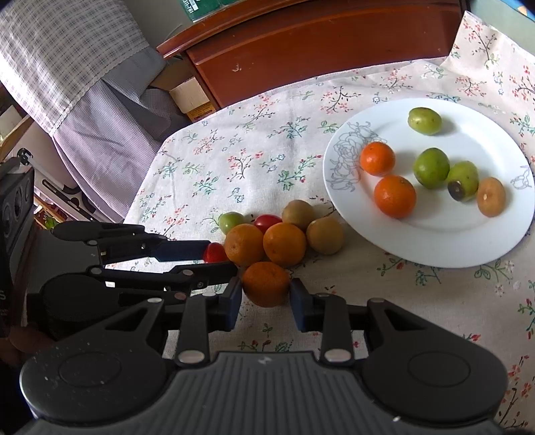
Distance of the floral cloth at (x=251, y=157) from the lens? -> Close to 29.3 centimeters.
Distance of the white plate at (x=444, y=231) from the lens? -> Close to 14.5 centimeters.
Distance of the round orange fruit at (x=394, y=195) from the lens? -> Close to 15.7 centimeters.
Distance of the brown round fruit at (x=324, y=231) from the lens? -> Close to 17.1 centimeters.
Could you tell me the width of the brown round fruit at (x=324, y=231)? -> 2.6 centimeters or so.
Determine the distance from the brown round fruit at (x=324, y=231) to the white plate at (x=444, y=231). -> They're about 9.2 centimeters apart.
